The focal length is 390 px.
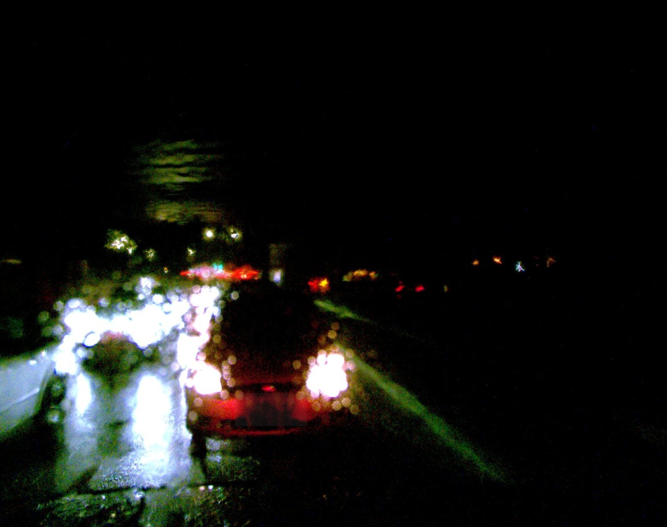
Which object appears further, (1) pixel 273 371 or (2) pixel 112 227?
(2) pixel 112 227

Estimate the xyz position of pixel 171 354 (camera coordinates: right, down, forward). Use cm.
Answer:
(-385, 214, 857)

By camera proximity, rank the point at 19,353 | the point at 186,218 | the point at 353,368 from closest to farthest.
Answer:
the point at 19,353 → the point at 353,368 → the point at 186,218

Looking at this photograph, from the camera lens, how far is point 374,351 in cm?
824

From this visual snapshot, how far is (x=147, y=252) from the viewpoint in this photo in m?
69.3

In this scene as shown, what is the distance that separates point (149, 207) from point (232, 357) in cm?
1524

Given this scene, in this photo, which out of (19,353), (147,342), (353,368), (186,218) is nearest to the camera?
(19,353)

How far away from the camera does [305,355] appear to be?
13.5 ft

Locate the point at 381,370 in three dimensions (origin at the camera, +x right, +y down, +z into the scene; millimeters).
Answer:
(760, 1759, 6563)

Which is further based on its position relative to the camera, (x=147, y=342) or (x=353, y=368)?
(x=147, y=342)

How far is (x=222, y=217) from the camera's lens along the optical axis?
1990 cm

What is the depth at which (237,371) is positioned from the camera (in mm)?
3602

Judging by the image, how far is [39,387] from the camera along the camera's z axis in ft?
11.5

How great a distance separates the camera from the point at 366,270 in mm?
72490

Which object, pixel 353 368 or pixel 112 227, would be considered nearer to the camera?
pixel 353 368

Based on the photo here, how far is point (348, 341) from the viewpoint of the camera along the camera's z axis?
9.40 meters

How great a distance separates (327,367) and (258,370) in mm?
718

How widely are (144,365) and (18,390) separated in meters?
4.46

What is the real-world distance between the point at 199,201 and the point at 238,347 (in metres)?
12.3

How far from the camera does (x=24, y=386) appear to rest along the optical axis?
3.29 m

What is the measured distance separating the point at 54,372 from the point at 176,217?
17192 mm

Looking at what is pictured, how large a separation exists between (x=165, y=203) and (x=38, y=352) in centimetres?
1332

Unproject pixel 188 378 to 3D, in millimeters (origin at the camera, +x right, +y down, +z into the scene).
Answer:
(-1386, 1087, 3475)
